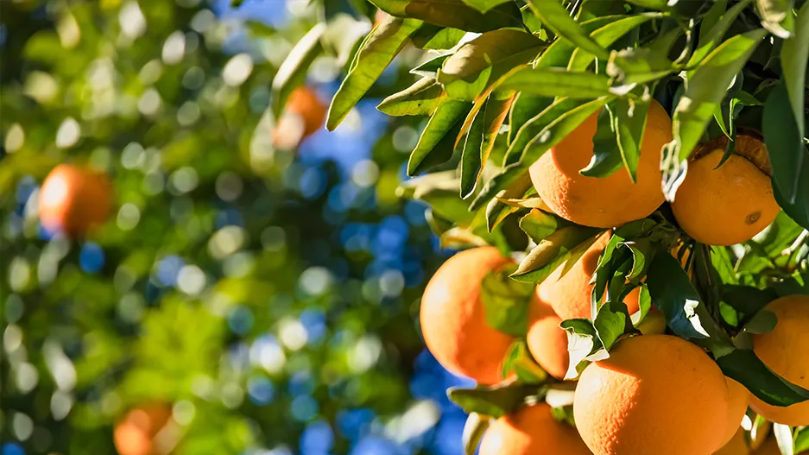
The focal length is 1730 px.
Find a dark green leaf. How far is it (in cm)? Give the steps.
Pixel: (709, 90)
Edge pixels: (675, 156), (753, 30)
Size in pixels = sqrt((753 - 675)^2 + (156 - 30)^2) = 148 px
Physical size: about 6.7 cm
Distance from the camera = focal length * physical size / size in pixels = 1730 * 6.7 / 148 = 78.3 cm
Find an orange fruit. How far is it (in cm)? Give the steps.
Pixel: (653, 407)
Edge pixels: (575, 413), (728, 401)
Size in pixels = sqrt((728 - 575)^2 + (413 - 401)^2) = 153 px
Physical size: about 7.8 cm
Distance from the camera = focal length * physical size / size in pixels = 1730 * 7.8 / 153 = 88.2 cm
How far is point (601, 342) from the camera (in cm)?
87.9
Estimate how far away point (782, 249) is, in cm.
100.8
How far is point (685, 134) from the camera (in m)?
0.774
